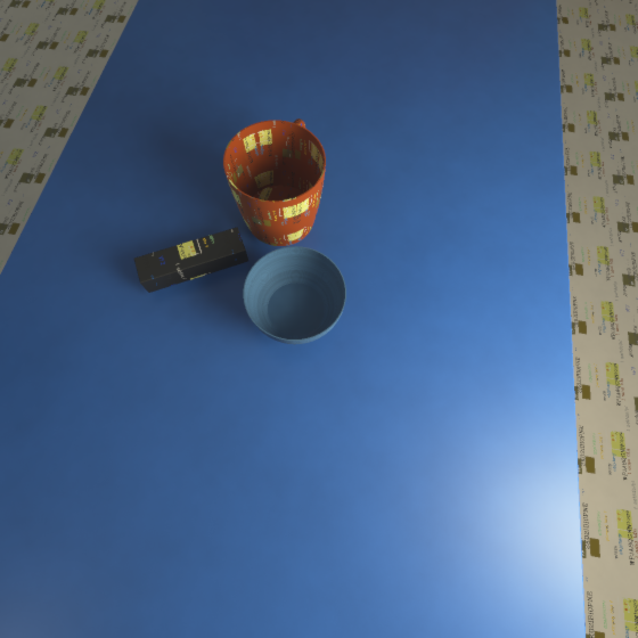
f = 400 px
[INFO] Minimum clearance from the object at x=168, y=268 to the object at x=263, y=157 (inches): 0.4
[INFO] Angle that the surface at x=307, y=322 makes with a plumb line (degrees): 90
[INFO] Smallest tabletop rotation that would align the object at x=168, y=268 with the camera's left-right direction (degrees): 21
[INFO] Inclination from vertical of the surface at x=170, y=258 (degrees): 90
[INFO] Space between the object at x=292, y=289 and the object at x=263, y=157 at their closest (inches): 0.9
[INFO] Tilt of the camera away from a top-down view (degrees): 20
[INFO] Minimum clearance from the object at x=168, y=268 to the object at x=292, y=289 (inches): 1.2
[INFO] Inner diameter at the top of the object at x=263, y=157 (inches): 3.6
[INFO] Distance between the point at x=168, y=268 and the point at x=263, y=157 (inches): 6.1
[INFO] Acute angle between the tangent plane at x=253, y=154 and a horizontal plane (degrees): 85
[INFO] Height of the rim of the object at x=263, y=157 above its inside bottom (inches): 3.4
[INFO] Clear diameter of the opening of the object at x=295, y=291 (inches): 3.7
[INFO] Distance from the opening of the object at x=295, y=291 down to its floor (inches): 1.7
